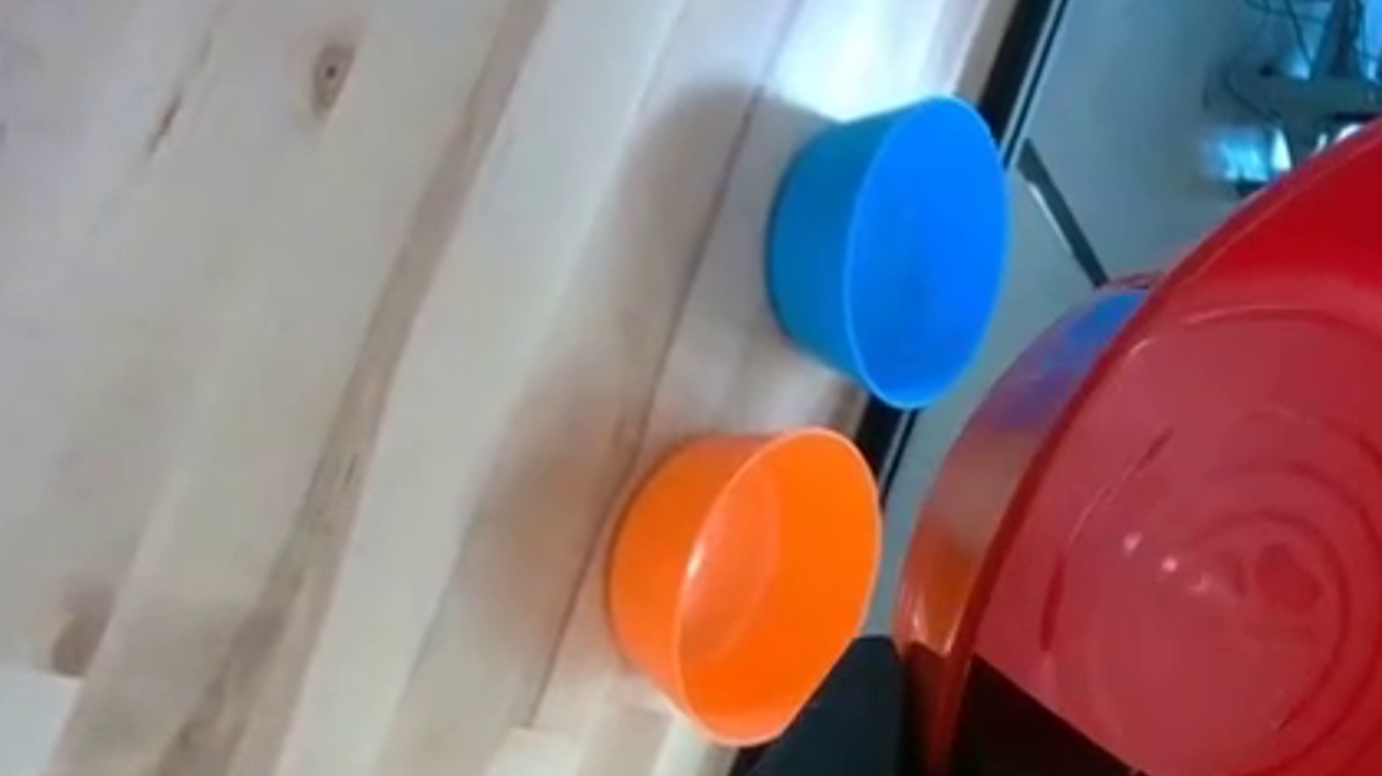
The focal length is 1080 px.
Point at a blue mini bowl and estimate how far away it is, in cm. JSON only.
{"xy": [886, 228], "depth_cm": 45.0}
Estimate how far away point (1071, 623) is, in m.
0.128
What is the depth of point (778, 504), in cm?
43.3
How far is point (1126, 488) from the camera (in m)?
0.126
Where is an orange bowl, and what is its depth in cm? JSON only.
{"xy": [748, 540], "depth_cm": 43.4}
